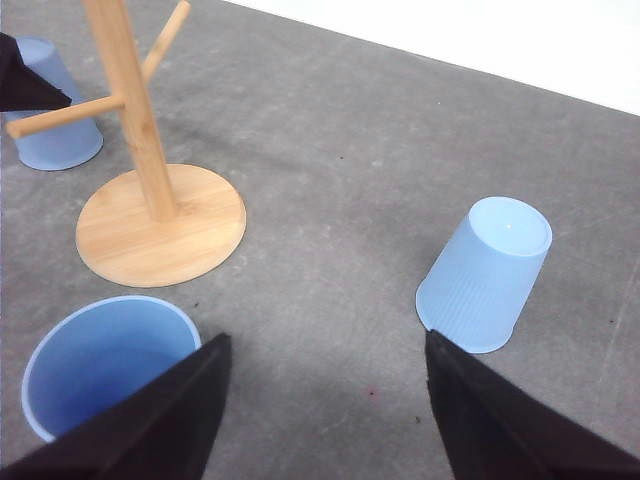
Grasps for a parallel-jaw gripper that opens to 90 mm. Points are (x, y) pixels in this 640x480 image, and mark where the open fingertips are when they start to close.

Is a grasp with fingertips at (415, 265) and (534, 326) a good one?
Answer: No

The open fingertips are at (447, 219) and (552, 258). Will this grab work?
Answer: Yes

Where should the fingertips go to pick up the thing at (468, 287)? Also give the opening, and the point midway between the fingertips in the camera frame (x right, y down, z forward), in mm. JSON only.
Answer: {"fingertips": [[437, 233], [549, 289]], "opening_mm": 86, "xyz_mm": [118, 16, 329]}

